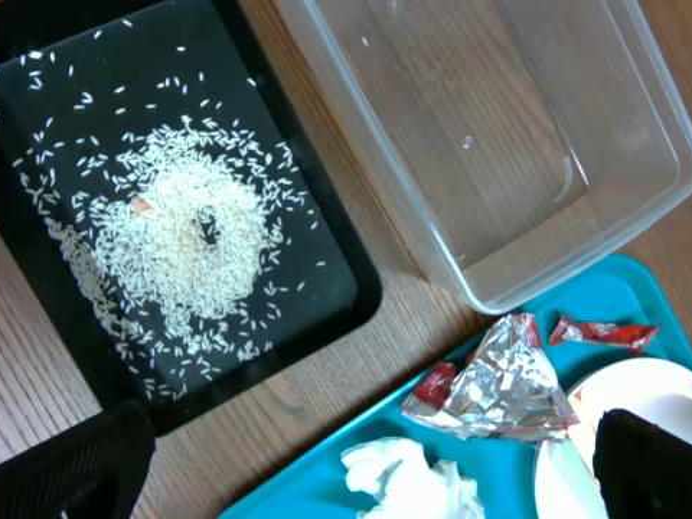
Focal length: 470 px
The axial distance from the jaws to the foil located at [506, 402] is 7.3 inches.
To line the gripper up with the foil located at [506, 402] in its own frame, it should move 3.7 inches to the right and 6.5 inches down.
